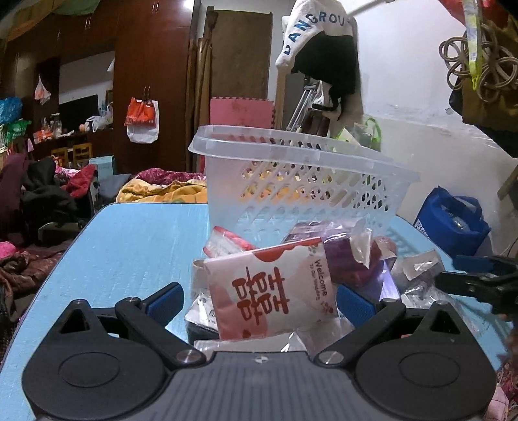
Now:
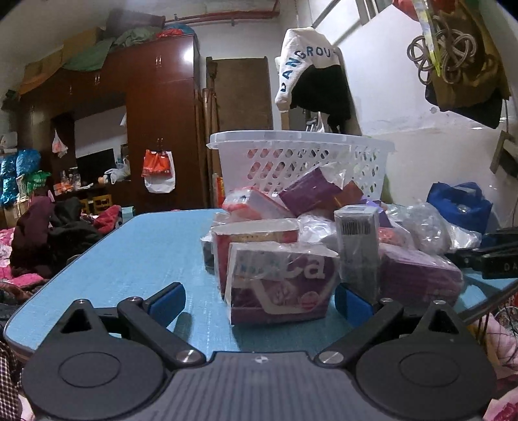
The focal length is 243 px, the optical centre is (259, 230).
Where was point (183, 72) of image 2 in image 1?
[180, 20]
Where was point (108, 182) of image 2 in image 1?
[89, 129]
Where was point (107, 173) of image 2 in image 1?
[89, 121]
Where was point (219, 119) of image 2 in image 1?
[213, 70]
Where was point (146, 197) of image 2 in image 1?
[127, 146]
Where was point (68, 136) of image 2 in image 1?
[52, 81]
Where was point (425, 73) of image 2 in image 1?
[455, 77]
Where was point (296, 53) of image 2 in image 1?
[308, 17]
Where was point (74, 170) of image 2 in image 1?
[56, 117]
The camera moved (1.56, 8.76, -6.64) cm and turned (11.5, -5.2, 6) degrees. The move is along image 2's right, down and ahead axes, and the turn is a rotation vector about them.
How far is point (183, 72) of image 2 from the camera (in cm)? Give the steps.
Same point in image 1: (180, 20)
Lens distortion: too large to triangulate
Estimated depth ≈ 204.9 cm
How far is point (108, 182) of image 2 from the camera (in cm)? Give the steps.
Same point in image 1: (89, 129)
Lens distortion: too large to triangulate
Estimated depth ≈ 230.3 cm
